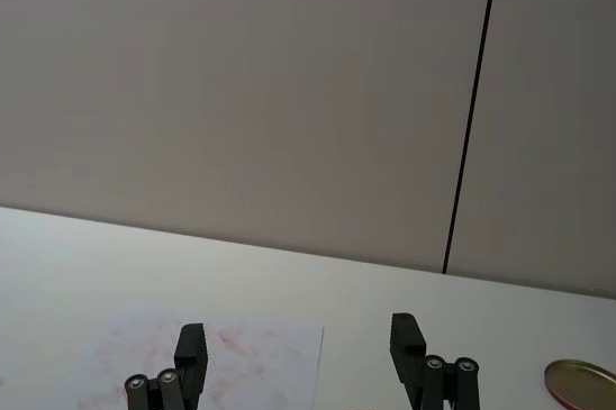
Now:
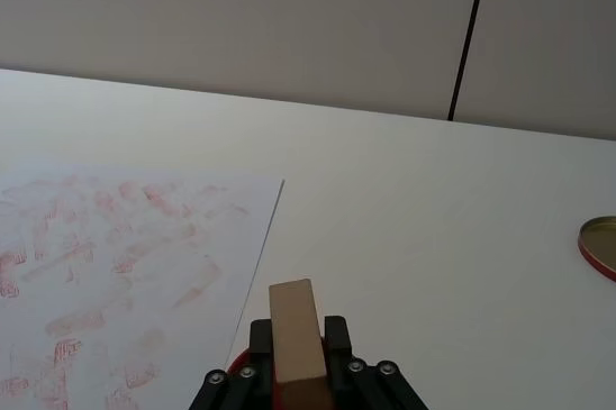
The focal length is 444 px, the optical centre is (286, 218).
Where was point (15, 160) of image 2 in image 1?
[115, 305]
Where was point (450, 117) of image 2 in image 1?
[444, 270]
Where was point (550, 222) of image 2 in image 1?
[523, 364]
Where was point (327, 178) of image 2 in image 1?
[356, 325]
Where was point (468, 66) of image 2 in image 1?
[455, 237]
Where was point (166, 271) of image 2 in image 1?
[248, 401]
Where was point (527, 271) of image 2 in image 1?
[508, 403]
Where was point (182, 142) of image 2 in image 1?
[241, 291]
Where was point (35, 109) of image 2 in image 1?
[120, 259]
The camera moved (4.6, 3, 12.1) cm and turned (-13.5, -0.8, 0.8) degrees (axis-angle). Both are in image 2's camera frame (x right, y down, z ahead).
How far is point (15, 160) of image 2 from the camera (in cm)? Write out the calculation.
Same point in image 1: (115, 305)
Lens distortion: small
Corrected for the turn = (115, 305) rotated by (13.5, 0.8, -0.8) degrees = (126, 201)
Disparity in x = 126 − 15 = 111 px
Pixels from centre = 126 − 286 = -160 px
Depth = (focal length × move right − pixels from centre × move ahead) / disparity = (444 × 4.6 − (-160) × 12.1) / 111 = (2042.4 − (-1936)) / 111 = 3978.4 / 111 = 35.8 cm
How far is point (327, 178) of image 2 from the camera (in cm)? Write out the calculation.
Same point in image 1: (356, 325)
Lens distortion: small
Corrected for the turn = (356, 325) rotated by (13.5, 0.8, -0.8) degrees = (361, 218)
Disparity in y = 218 − 178 = 40 px
Pixels from centre = 218 − 218 = 0 px
Depth = (focal length × move down − pixels from centre × move ahead) / disparity = (444 × 3 − 0 × 12.1) / 40 = (1332 − 0) / 40 = 1332 / 40 = 33.3 cm
